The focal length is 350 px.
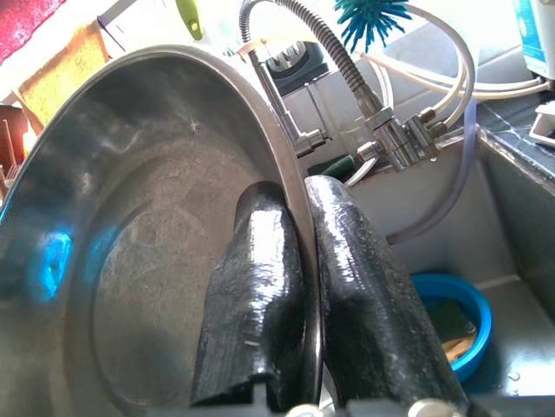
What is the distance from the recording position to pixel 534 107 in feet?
1.109

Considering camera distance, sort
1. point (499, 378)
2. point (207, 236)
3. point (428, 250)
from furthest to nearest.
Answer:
point (428, 250) > point (499, 378) > point (207, 236)

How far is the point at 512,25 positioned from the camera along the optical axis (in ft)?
1.256

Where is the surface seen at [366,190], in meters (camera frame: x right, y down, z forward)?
(0.120, -0.017, 0.459)

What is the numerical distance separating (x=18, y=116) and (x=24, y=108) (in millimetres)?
24

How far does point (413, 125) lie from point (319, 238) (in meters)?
0.242

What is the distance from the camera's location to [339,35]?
28.8 centimetres

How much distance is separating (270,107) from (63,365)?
0.538ft

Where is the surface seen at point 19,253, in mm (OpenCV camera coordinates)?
(-130, 25, 170)

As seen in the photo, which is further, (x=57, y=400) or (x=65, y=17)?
(x=65, y=17)

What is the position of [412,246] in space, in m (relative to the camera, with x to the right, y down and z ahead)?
(0.190, 0.060, 0.476)

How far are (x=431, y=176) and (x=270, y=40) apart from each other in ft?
0.863

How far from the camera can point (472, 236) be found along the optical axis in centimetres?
45.0

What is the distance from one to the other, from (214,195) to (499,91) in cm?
36.8

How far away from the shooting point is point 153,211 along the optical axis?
0.165 m

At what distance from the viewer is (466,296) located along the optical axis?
42.1cm

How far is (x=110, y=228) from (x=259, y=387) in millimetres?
152

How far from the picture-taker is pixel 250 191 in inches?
3.32

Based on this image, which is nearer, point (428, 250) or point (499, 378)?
point (499, 378)

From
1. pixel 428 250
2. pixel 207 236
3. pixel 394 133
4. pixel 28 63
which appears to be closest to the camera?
pixel 207 236

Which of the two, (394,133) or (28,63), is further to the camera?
(28,63)

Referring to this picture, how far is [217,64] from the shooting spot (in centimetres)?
10.0

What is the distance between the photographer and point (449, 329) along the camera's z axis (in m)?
0.417
